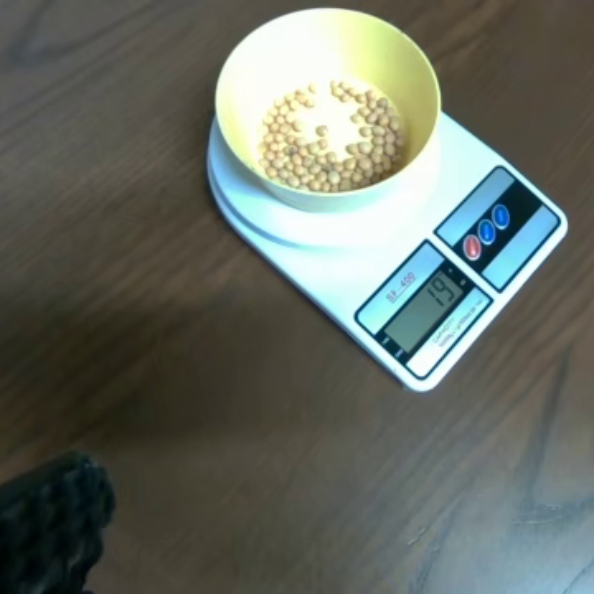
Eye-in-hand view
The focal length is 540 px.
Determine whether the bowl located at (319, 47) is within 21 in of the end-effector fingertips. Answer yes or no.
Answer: Yes.
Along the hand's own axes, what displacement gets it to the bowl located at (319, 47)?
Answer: Left by 1.1 in, then up by 2.6 in, then forward by 11.0 in.
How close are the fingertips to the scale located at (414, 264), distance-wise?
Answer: About 9.2 in.
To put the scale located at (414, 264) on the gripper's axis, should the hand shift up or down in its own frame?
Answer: Down.
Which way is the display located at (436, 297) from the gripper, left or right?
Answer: Right.
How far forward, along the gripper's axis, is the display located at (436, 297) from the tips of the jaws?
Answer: About 8.4 in.
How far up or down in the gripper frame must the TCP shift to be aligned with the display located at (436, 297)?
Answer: Down by 2.7 in.
